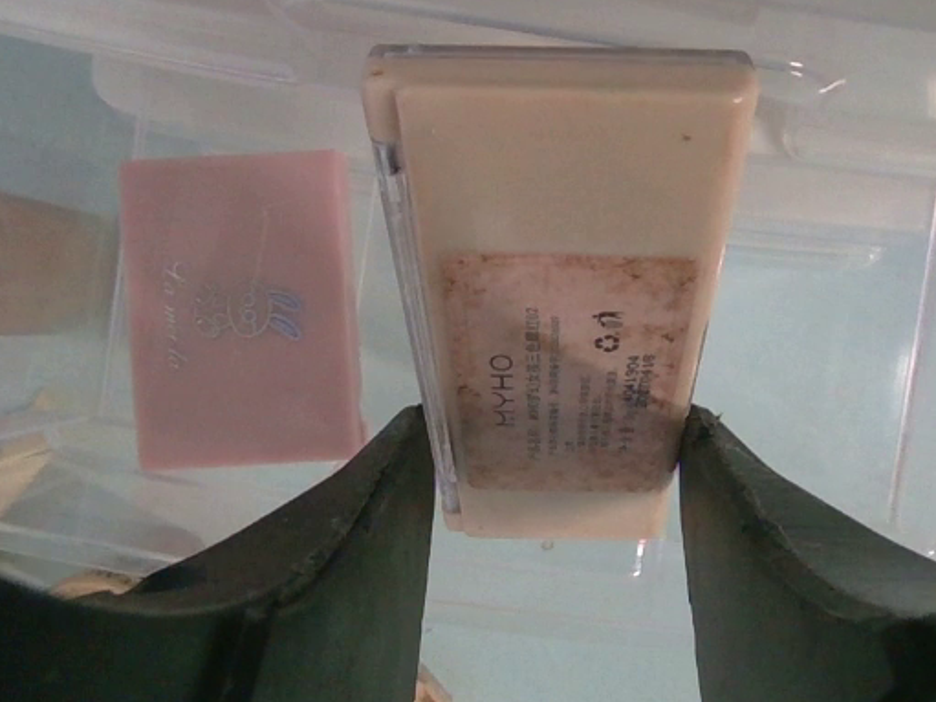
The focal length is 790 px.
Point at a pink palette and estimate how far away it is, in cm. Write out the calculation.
Position in the image: (242, 329)
Opposite edges: (231, 156), (250, 462)
Apparent size = sqrt((250 - 231)**2 + (462 - 156)**2) = 307 px
Actual size ~ 7.1 cm
Depth = focal length * actual size / apparent size = 790 * 7.1 / 307 = 18.3 cm
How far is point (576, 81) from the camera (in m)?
0.091
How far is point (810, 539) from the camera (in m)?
0.085
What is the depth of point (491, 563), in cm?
27.2
